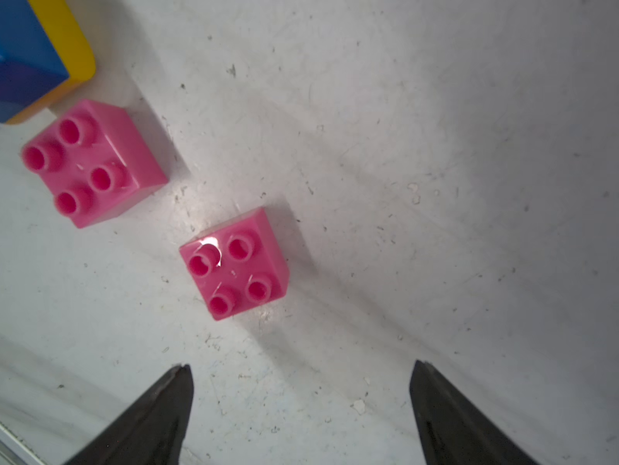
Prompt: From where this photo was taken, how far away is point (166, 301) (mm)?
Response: 122 millimeters.

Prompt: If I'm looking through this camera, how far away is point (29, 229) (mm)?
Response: 113 millimeters.

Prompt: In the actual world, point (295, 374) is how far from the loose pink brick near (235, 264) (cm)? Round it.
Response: 7 centimeters.

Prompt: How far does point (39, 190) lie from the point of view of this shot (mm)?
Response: 108 millimeters.

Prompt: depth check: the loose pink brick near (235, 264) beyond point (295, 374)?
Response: No.

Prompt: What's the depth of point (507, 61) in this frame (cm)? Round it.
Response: 10 centimeters.

